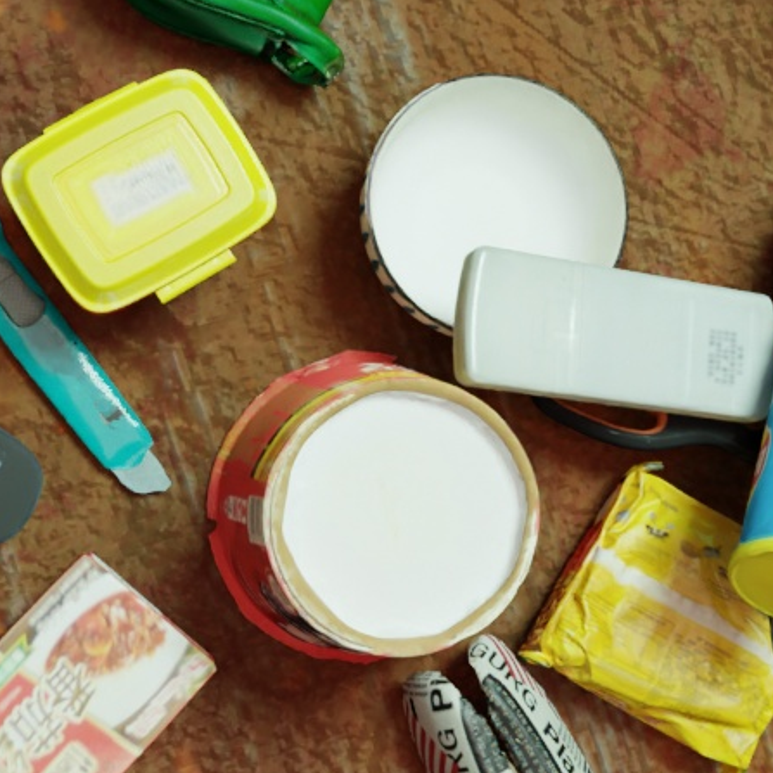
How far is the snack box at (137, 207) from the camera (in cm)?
65.4
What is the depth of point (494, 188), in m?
0.672
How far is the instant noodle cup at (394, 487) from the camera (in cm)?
66.2
